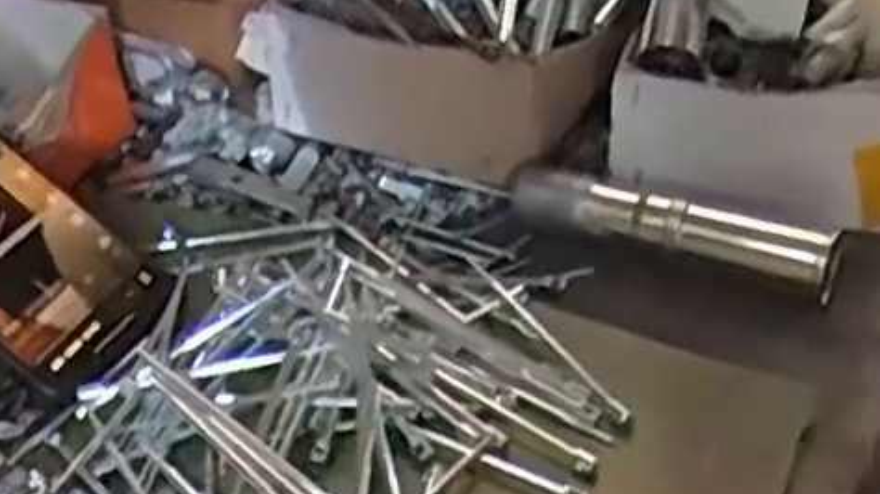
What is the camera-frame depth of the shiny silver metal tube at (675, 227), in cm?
46.6
